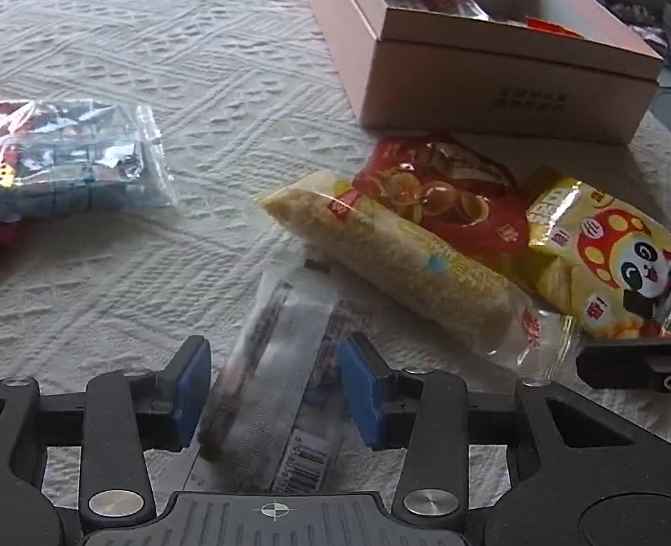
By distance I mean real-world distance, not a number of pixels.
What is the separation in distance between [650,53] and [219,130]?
0.873ft

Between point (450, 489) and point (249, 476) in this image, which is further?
point (249, 476)

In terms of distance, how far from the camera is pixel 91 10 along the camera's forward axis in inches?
12.38

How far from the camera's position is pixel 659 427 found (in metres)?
0.179

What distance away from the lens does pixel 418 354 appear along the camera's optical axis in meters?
0.186

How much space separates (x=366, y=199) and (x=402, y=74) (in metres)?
0.085

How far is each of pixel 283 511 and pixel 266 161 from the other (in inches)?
7.60

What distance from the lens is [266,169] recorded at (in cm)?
23.4

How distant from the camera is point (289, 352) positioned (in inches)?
5.58

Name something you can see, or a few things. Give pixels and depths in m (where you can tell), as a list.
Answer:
- clear blue packet [72,162]
- panda bag [607,262]: 0.199 m

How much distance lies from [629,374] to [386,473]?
85 mm

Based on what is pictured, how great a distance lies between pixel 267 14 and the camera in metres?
0.342

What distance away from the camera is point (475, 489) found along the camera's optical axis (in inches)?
6.04

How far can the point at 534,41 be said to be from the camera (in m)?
0.244

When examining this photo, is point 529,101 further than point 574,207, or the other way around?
point 529,101

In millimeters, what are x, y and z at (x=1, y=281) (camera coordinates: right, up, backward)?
(-121, -6, -169)

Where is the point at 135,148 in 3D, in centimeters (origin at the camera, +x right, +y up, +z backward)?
(-8.4, 5.2, -21.1)

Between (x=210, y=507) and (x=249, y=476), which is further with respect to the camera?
(x=249, y=476)
